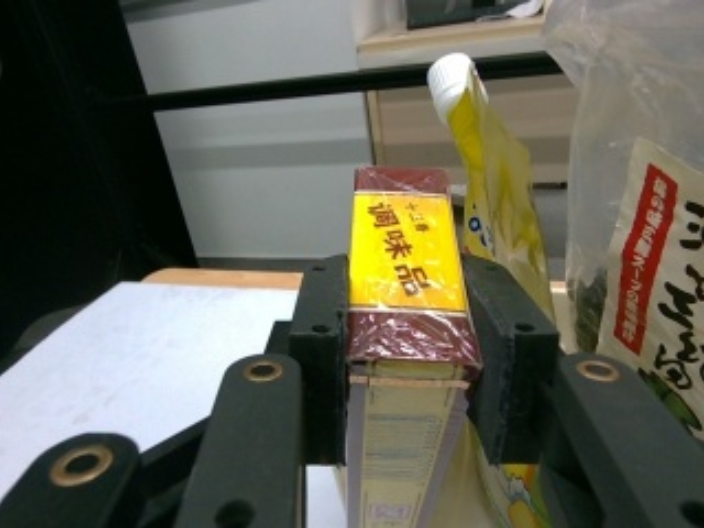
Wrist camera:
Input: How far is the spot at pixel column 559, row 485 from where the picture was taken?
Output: 6.9 centimeters
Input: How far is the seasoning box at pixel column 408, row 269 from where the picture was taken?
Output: 9.9 centimeters
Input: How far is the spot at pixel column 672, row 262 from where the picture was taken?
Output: 14.7 centimeters
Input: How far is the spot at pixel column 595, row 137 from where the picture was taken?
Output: 16.0 centimeters
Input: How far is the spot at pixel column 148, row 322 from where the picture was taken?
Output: 45.7 centimeters
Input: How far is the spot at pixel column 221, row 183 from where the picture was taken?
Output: 156.4 centimeters
